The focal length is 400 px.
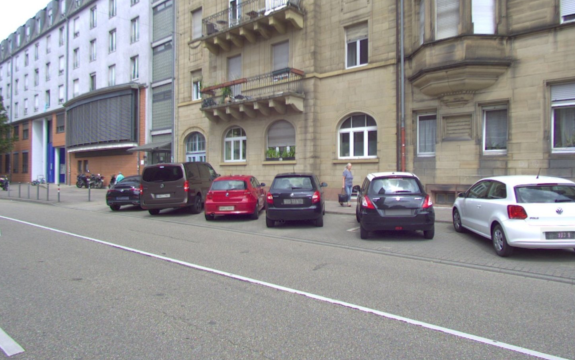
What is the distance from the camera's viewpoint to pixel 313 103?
17191 millimetres

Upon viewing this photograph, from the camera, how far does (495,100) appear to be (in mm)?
12780

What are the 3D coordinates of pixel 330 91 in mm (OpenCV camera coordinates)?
(1850, -3711, 17036)

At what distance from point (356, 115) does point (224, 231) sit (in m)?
8.06

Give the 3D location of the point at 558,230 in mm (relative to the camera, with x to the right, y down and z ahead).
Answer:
(4636, 833, 6790)

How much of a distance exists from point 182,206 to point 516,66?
1178 centimetres

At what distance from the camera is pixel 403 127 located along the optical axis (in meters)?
14.7

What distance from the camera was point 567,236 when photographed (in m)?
6.97

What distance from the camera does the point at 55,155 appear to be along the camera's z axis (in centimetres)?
4088

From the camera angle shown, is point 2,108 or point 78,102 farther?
point 2,108

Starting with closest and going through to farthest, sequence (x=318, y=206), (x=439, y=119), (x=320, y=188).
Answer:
(x=318, y=206) → (x=320, y=188) → (x=439, y=119)

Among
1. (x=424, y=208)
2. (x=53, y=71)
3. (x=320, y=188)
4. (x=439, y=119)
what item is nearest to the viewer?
(x=424, y=208)

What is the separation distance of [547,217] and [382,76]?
9737 mm

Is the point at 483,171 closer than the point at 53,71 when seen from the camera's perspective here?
Yes

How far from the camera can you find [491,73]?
12452 millimetres

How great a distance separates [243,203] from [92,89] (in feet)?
89.9

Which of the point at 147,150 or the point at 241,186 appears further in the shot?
the point at 147,150

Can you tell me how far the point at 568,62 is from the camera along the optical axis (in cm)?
1140

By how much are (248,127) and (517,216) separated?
14559 mm

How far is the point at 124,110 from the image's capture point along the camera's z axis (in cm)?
2852

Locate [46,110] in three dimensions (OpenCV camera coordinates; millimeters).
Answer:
(-24940, -6982, 40930)

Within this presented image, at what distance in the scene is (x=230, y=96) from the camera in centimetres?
1945

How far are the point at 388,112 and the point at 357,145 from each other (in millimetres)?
2203
